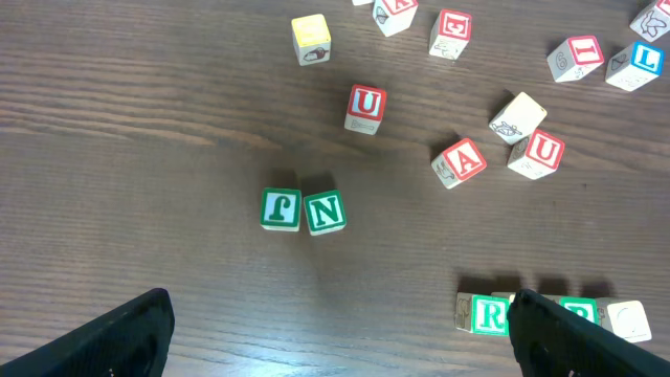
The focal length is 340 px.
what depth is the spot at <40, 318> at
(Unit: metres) 0.263
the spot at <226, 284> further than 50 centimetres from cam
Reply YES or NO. NO
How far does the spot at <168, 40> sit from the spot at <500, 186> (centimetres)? 34.5
